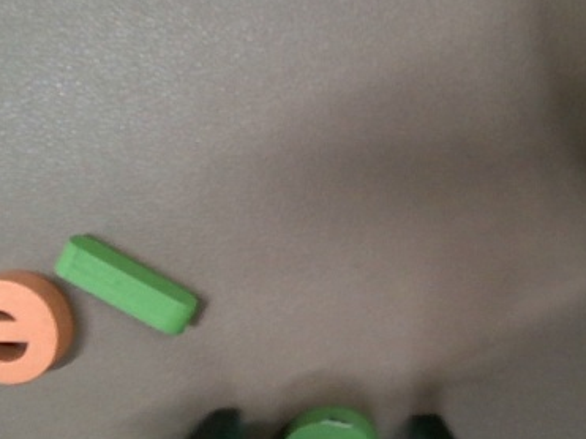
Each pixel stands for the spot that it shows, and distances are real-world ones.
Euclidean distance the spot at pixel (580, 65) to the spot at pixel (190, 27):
8.7cm
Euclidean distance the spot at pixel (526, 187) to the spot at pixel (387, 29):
4.7cm
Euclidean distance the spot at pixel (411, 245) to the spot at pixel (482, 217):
1.8cm
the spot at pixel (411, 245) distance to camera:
14.1cm
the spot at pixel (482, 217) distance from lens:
13.7cm
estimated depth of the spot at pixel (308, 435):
14.6cm
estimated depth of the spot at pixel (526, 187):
13.4cm
